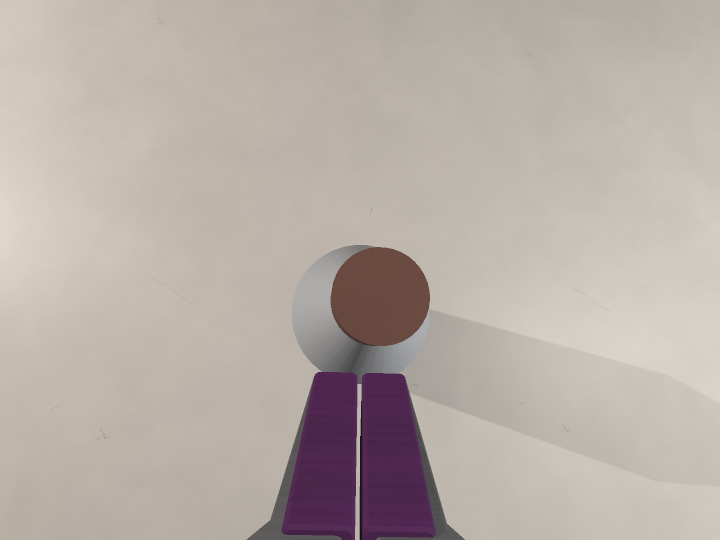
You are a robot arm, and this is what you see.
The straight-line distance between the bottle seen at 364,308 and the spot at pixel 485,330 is 22.0 centimeters.
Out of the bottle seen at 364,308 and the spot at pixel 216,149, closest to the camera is the bottle seen at 364,308.
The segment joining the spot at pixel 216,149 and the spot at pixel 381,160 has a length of 14.0 centimeters.
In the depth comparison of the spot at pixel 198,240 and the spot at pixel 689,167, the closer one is the spot at pixel 198,240.
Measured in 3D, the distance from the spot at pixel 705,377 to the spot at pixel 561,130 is 24.8 centimeters.
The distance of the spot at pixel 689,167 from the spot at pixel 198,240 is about 45.5 centimeters.
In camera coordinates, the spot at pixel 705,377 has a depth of 31.2 centimeters.
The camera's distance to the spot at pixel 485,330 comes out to 30.1 centimeters.
